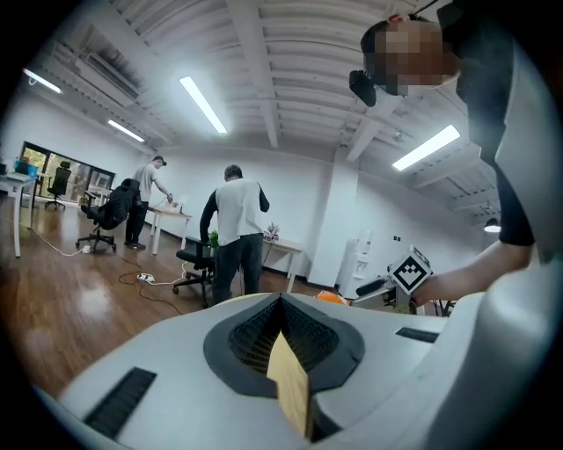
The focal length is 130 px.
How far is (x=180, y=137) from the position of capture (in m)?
3.045

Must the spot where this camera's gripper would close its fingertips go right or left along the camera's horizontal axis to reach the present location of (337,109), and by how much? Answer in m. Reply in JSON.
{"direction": "right", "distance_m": 0.689}

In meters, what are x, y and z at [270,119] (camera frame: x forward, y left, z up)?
(1.830, 0.159, 1.660)

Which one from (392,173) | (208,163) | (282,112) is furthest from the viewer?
(208,163)

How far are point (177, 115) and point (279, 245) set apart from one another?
3.800 meters

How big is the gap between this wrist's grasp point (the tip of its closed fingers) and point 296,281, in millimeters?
2604

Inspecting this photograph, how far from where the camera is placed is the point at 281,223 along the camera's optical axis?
8.708 ft

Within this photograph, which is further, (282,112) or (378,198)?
(378,198)

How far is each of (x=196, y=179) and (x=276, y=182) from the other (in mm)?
2009

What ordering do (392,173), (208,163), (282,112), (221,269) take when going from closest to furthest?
(221,269) → (282,112) → (392,173) → (208,163)

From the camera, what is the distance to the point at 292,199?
2.641 meters

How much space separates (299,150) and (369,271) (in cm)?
293.9

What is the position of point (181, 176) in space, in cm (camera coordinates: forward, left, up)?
(296.1, 261.0, 121.8)

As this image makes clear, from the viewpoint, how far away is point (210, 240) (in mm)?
1421

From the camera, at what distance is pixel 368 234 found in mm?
2138

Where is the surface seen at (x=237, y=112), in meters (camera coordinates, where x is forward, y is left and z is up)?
(2.119, 0.830, 2.144)

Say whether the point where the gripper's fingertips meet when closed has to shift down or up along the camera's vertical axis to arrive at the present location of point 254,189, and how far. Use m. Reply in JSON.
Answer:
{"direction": "up", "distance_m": 0.311}

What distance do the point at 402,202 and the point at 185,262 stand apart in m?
4.444

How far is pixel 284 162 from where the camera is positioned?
8.744 ft

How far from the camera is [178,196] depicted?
9.647ft

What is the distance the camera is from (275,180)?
2.681m

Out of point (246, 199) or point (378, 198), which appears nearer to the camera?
point (246, 199)

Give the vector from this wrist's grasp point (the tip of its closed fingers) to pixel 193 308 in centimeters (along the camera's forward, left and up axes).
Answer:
(91.6, 85.6, -79.4)

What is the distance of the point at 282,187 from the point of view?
266.3 centimetres

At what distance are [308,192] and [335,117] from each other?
1.440 metres

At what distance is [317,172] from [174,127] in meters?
4.073

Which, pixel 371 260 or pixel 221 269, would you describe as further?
pixel 371 260
